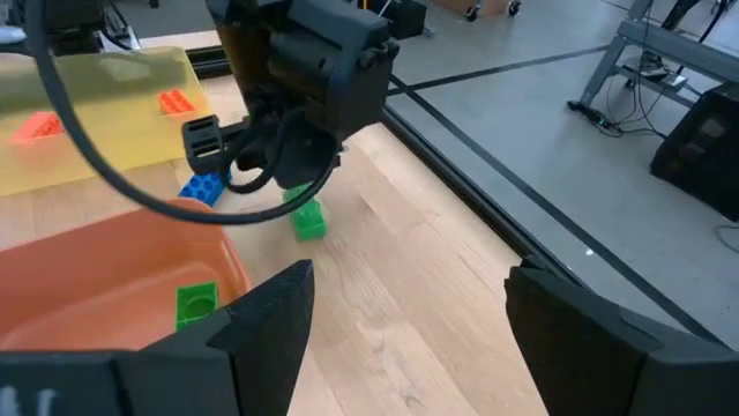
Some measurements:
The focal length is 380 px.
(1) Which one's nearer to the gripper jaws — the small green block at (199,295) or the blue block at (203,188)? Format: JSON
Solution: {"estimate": "small green block"}
